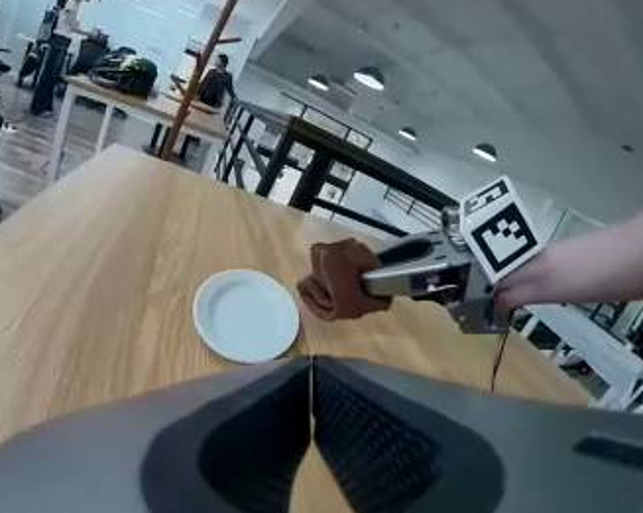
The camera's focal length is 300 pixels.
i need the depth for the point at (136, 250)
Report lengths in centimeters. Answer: ~35.0 cm.
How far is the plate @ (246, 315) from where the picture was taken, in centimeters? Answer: ~35.6 cm.
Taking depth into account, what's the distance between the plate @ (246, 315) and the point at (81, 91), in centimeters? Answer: ~174.7 cm.
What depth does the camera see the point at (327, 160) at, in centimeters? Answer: ~98.6 cm.
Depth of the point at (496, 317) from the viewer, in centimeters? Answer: ~32.2 cm.
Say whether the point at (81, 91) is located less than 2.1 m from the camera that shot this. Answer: Yes.
